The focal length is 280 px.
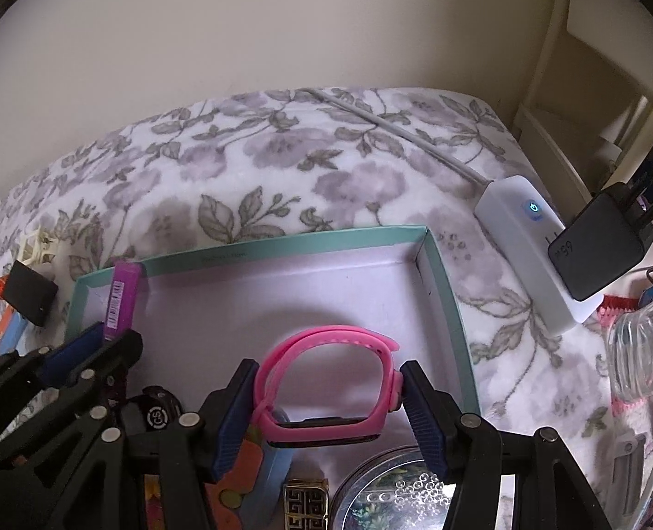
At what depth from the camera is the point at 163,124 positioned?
275 mm

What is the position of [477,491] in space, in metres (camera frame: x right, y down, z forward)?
(0.034, 0.049, 0.041)

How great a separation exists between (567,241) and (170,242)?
0.847ft

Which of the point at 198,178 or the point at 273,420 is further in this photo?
the point at 198,178

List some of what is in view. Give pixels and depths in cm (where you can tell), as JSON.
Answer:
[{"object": "round tin", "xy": [386, 504], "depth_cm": 8.0}, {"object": "white power strip", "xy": [533, 246], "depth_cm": 14.5}, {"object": "pink wristband watch", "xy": [321, 380], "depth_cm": 13.4}, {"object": "glass jar", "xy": [648, 342]}, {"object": "patterned lighter", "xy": [305, 518], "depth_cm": 8.5}, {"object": "black charger", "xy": [603, 246]}]

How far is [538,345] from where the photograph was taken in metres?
0.14

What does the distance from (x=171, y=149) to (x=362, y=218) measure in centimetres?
21.1

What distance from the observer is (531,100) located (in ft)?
0.91

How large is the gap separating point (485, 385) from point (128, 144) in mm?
417

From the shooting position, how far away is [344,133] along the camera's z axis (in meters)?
0.24

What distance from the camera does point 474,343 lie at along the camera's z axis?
0.469 feet

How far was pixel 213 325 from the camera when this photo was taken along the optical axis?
15.0 centimetres

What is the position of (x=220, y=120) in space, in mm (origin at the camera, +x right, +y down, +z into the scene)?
(-112, -157, 262)

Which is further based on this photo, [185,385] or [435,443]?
[185,385]

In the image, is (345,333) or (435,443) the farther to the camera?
(345,333)

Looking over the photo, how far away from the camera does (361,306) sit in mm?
154

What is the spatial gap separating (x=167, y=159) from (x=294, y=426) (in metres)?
0.26

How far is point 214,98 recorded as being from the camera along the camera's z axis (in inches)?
11.50
